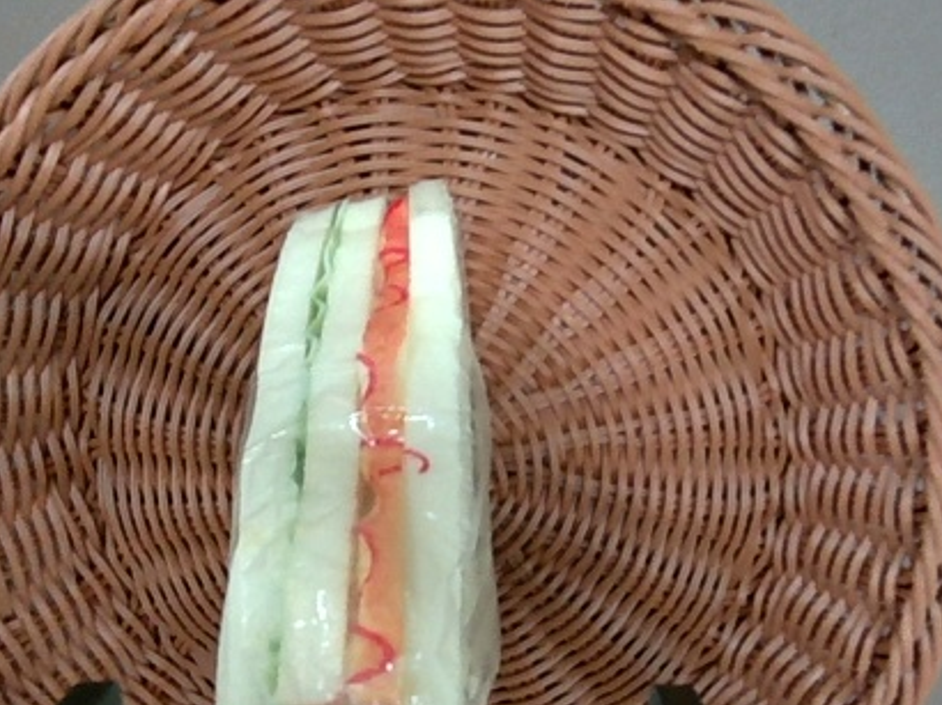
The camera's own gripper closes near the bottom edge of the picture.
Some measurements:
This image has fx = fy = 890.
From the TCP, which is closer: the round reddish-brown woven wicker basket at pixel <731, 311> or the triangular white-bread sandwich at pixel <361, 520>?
triangular white-bread sandwich
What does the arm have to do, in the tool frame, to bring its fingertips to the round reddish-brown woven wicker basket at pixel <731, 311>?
right: 9.3 cm, up: 6.5 cm, forward: 10.9 cm
